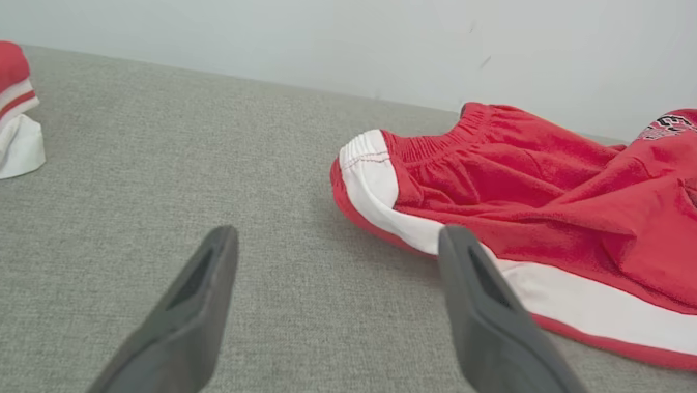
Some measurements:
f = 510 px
(1) From this vantage point, how far off is point 39,19 (mm)? Answer in a sentence.
Solution: I'd say 490 mm.
(2) Depth of point 600,168 from the viewer (mm)? Tell me briefly.
Solution: Looks like 313 mm.
(3) Hey, which is nearer the camera, point 302,11 or point 89,220? Answer in a sentence.
Solution: That would be point 89,220.
(4) For this image, determine the depth of point 683,270. (in mm) Tell me briefly.
Solution: Roughly 282 mm from the viewpoint.
(5) What depth does the camera see point 436,338 at (mm)? Tell me briefly.
Solution: Looks like 220 mm.
(6) I'd like to know the distance between point 89,220 and point 348,162. (in mm) Answer in a sentence.
Solution: It's about 119 mm.
(7) For this image, determine the depth of point 348,162. (in mm) Tell me briefly.
Solution: Depth: 232 mm.
